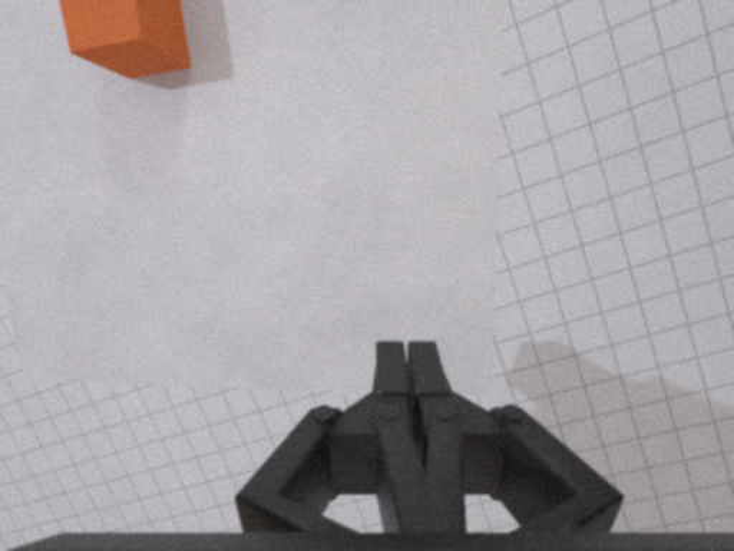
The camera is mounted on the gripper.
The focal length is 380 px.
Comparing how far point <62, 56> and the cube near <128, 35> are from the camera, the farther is point <62, 56>.
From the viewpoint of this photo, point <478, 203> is 6.9 in away.
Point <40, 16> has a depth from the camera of 7.4 in.
